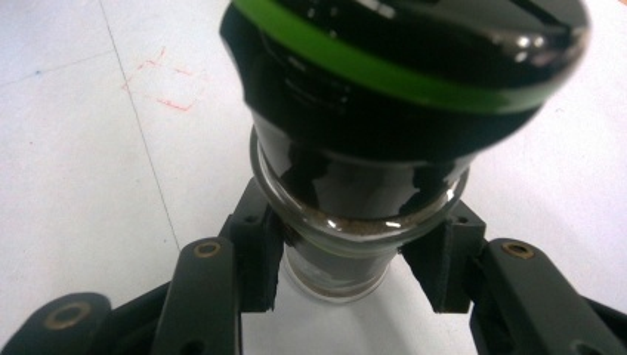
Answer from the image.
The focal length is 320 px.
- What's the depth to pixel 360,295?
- 11.8 centimeters
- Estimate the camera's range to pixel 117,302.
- 12.1 centimeters
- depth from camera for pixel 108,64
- 18.1 centimeters
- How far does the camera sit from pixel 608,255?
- 12.8 centimeters
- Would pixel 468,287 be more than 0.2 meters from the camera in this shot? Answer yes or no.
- No
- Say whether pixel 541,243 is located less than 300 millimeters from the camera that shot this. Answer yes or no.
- Yes
